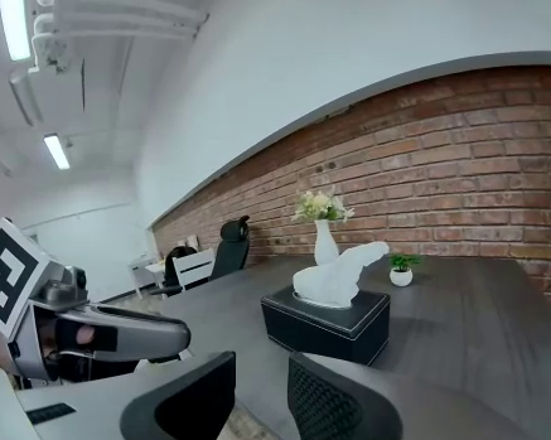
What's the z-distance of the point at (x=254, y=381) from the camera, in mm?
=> ~242 millimetres
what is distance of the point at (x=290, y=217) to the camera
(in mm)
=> ~1136 millimetres
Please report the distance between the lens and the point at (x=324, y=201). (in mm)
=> ~757 millimetres
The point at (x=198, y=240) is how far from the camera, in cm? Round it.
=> ~210 centimetres
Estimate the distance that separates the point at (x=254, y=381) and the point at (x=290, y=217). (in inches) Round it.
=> ~37 inches
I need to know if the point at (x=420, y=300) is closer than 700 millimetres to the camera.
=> yes
